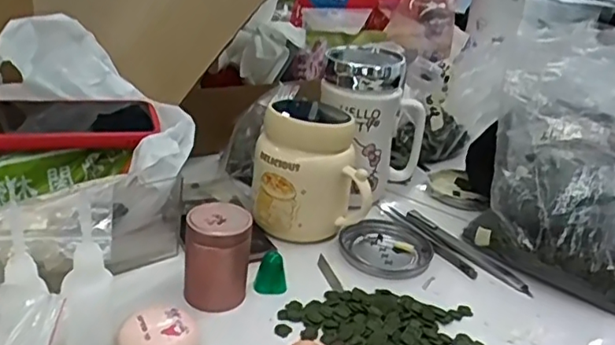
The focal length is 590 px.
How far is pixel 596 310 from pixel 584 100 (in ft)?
0.613

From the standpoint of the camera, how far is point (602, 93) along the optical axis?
520 millimetres

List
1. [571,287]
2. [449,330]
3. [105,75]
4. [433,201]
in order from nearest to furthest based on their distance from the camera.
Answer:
[449,330], [571,287], [105,75], [433,201]

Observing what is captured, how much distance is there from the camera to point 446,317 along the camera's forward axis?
17.25 inches

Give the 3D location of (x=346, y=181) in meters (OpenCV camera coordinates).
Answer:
(0.033, 0.008, 0.502)

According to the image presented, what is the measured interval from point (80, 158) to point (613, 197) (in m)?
0.431

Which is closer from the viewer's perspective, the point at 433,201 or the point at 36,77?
the point at 36,77

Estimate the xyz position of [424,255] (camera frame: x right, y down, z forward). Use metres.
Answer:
(0.101, 0.072, 0.515)

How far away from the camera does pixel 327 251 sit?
1.636 ft

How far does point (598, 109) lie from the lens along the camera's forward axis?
0.539 meters

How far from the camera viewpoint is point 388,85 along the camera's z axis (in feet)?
1.755

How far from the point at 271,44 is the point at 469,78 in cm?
27.5

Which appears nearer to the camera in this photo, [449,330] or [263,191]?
[449,330]

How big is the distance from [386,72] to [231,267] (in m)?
0.231

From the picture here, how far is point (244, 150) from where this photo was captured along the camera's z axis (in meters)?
0.602

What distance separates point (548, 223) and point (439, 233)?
98 millimetres

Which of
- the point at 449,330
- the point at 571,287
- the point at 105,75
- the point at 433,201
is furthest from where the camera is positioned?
the point at 433,201

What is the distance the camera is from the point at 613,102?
523 mm

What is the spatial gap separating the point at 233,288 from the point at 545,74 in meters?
0.336

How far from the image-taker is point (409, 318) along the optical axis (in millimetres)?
424

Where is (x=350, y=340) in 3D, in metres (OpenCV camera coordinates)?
(0.029, 0.114, 0.402)

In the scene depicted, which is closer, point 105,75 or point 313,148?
point 313,148

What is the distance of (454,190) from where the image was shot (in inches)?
25.02
